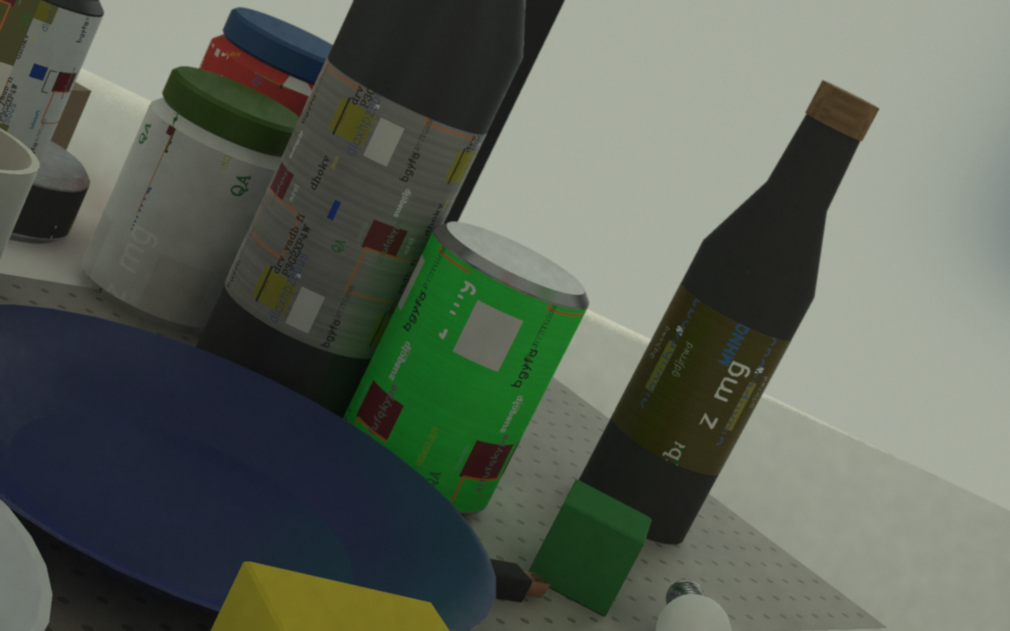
The photo places the bottle seen at (727, 328) at a depth of 85cm.
distance from the bottle seen at (727, 328) to the bulb seen at (691, 610) is roughly 17cm
Relative to the camera, the spot at (419, 315) sits at a depth of 76cm.
The bulb seen at (691, 610) lies at roughly 73cm from the camera.
The photo places the cube seen at (591, 547) at a depth of 75cm.
As the crow flies, the can seen at (468, 359) to the spot at (124, 136) is 47cm.
